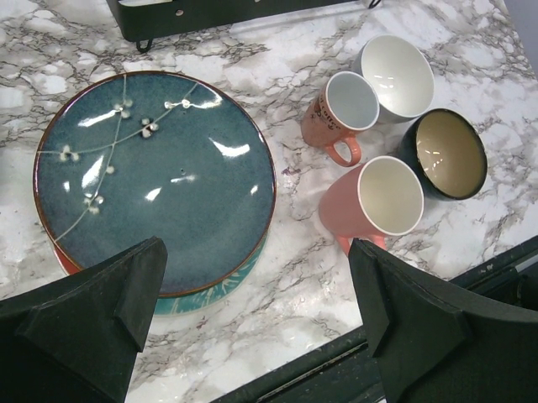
I'm curious, is the pink mug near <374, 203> narrower than 8 inches?
yes
For the pink mug near <374, 203> to reach the location of the dark cream-lined bowl near <441, 146>, what distances along the camera's left/right, up/down and forward/back are needed? Use inches. Round it.
5 inches to the right / 3 inches up / 3 inches forward
The dark cream-lined bowl near <441, 146> doesn't move. Which direction in the frame, up or down, does the white bowl near <398, 71> have to travel to reach it?
down
Right or left: which way would the white bowl near <398, 71> need to move to be horizontally centred in the frame?
left
